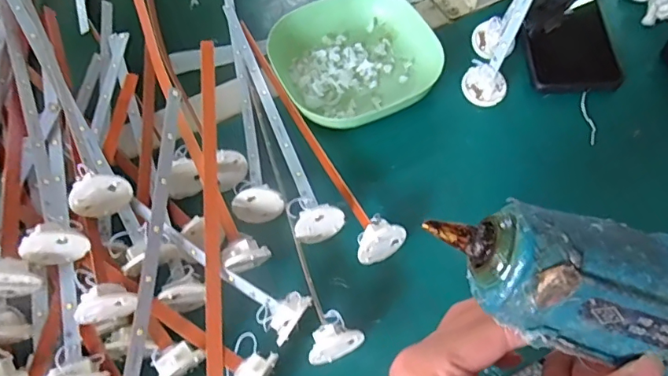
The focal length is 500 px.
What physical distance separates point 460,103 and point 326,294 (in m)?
0.213

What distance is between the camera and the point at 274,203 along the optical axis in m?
0.386

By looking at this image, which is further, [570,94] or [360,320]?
[570,94]

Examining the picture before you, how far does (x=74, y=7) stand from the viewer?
21.93 inches

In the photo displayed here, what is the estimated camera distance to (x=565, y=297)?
0.161 meters

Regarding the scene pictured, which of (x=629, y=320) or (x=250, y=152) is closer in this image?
(x=629, y=320)

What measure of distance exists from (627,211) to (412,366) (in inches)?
11.51

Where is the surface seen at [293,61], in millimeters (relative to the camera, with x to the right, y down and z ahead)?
(-38, -118, 482)

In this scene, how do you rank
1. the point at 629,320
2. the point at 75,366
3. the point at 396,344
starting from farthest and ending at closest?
the point at 396,344
the point at 75,366
the point at 629,320

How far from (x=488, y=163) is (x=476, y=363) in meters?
0.255

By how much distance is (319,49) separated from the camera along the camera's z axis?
0.496 meters

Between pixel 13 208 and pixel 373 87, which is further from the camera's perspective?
pixel 373 87

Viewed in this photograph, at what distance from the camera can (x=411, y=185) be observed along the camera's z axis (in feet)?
1.367

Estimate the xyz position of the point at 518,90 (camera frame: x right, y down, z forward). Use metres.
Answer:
(0.165, -0.087, 0.449)

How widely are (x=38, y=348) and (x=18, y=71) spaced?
0.223m

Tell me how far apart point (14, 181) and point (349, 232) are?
24.2 cm

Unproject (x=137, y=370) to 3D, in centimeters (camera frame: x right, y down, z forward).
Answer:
(-12.3, 11.4, 30.8)

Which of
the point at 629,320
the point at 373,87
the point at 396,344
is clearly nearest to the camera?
the point at 629,320

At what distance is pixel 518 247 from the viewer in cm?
16.2

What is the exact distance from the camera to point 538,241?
0.160 metres

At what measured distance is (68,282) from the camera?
33.7 cm

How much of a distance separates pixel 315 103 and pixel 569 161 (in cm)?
22.1

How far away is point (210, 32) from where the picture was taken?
0.531 meters
